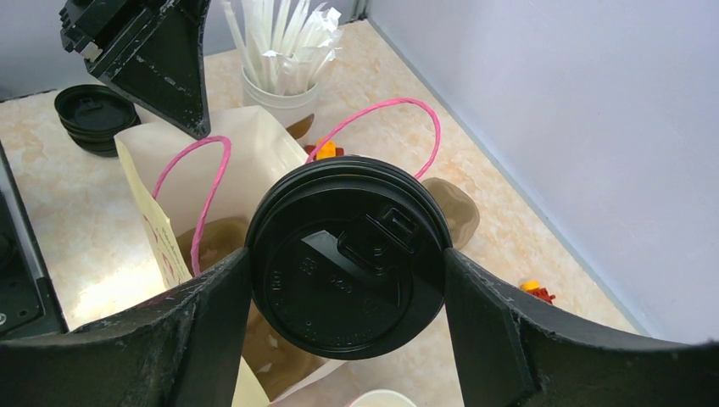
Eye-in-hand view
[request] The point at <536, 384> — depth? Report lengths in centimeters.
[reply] The point at <536, 384> sits about 7 cm away.
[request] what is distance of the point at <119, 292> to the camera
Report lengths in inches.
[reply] The camera is 18 in from the point at <119, 292>.
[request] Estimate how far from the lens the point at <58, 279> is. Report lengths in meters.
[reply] It's about 0.45 m away.
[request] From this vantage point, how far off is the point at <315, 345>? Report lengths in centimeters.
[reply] It's roughly 15 cm from the lens.
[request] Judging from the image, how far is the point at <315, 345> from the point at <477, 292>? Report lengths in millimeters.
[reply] Somewhere around 73 mm.
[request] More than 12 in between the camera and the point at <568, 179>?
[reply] Yes.
